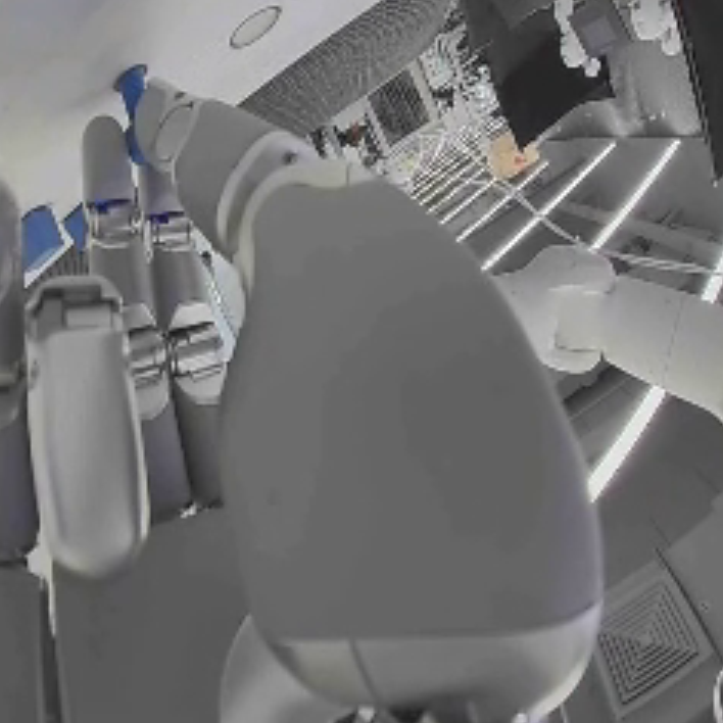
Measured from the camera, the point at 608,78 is 3.09 meters away.
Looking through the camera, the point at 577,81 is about 2.94 meters away.
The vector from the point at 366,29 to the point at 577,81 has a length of 3.63 meters.
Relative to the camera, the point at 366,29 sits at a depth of 0.26 meters.
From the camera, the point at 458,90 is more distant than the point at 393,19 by 2.94 meters.
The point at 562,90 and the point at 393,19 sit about 3.47 meters from each other.
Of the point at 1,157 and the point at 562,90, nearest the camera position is the point at 1,157.
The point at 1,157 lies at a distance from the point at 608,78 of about 4.29 meters.
